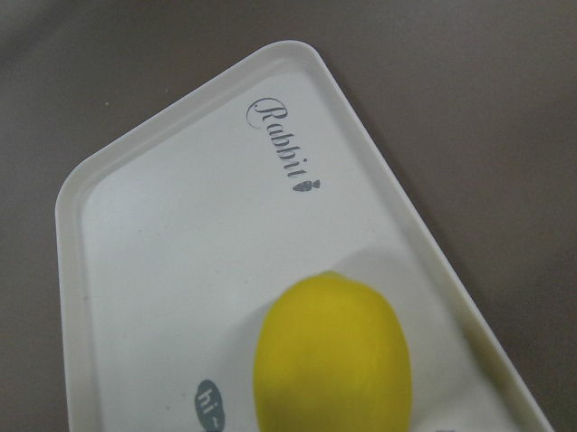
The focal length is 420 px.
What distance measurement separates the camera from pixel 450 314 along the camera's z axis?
0.630ft

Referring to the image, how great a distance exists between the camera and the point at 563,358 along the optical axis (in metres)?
0.172

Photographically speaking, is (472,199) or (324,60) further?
(324,60)

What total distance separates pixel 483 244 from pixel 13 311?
31.8 centimetres

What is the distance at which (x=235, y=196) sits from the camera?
26.7 centimetres

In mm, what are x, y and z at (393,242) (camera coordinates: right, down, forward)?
(54, 14, 216)

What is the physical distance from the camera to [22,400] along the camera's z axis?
0.889ft

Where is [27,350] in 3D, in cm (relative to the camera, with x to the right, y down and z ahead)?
(-17.8, 9.2, 28.6)

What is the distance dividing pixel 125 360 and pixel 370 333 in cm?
16.2

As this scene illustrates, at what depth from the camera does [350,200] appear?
23.5 cm

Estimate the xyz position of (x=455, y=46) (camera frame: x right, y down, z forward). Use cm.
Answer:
(10.0, -10.2, 25.0)

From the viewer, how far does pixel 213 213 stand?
0.881 feet

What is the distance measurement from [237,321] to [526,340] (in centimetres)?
14.1

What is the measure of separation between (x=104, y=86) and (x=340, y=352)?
12.92 inches

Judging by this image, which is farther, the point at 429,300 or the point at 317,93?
the point at 317,93

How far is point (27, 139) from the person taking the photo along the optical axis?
15.22 inches

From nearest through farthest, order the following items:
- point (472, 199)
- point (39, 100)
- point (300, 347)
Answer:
point (300, 347) < point (472, 199) < point (39, 100)

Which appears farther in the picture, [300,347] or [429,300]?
[429,300]

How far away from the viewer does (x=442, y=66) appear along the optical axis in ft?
0.813

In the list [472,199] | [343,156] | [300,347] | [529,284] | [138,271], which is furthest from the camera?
[138,271]

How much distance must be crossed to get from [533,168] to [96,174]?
29.3 centimetres

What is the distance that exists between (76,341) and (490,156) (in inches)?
10.50

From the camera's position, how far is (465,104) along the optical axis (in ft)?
0.764
